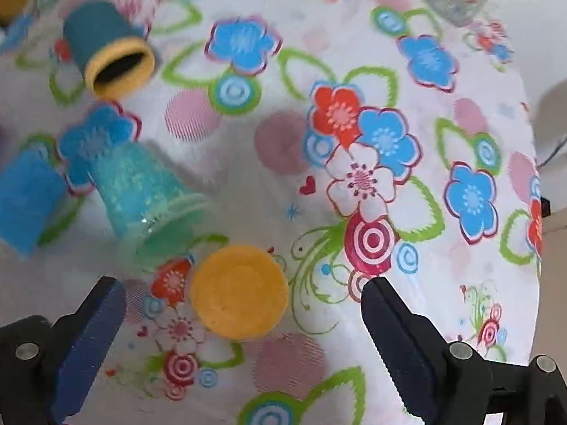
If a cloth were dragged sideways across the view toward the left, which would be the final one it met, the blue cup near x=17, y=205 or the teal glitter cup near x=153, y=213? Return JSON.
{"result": "the blue cup"}
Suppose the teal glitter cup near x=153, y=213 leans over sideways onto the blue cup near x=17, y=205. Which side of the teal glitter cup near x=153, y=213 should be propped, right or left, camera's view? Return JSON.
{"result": "left"}
